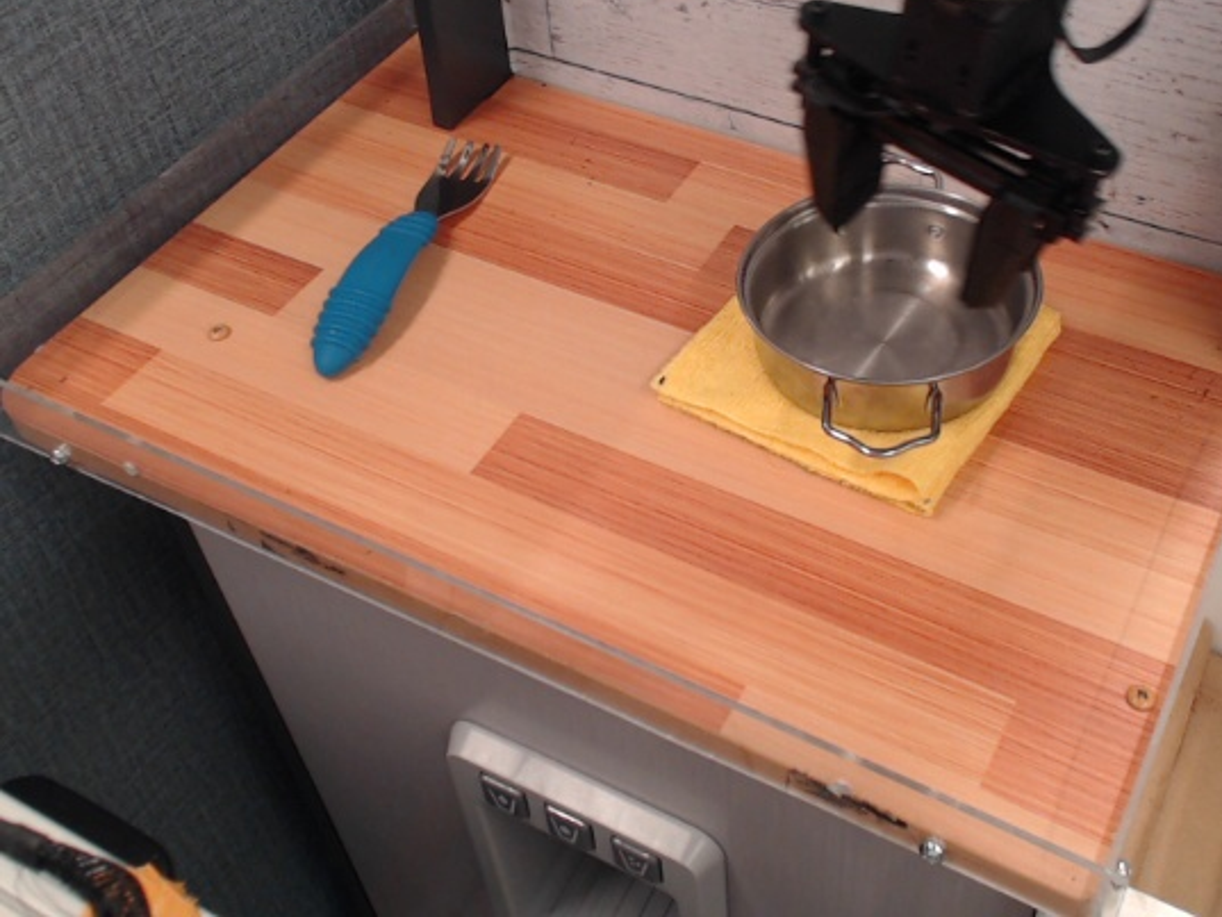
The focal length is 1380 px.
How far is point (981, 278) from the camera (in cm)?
40.4
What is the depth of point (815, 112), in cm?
40.4
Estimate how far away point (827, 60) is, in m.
0.402
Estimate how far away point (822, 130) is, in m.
0.407
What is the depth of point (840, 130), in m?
0.403
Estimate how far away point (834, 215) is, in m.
0.433
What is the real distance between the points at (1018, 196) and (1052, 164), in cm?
1.3
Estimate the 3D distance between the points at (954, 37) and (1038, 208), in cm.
5.2
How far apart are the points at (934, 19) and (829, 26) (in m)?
0.045
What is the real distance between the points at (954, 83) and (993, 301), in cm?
7.3
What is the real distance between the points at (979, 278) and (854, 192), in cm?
5.5
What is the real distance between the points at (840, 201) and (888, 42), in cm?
5.8
